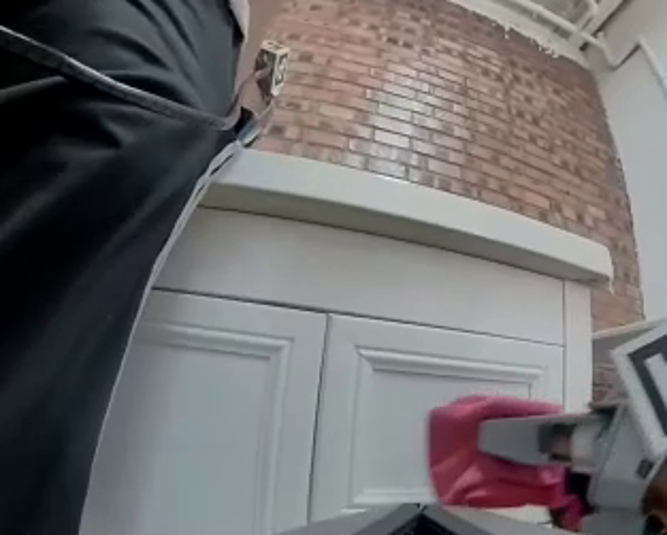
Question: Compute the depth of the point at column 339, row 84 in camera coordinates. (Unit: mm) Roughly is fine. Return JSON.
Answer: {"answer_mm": 1112}

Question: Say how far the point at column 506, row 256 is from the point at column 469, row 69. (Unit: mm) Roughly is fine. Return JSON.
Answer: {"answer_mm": 1267}

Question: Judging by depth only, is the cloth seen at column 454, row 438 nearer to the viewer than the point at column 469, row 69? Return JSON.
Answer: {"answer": true}

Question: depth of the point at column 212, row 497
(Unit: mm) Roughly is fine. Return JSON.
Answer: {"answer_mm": 258}

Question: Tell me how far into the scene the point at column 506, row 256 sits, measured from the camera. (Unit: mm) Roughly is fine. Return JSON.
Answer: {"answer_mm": 354}

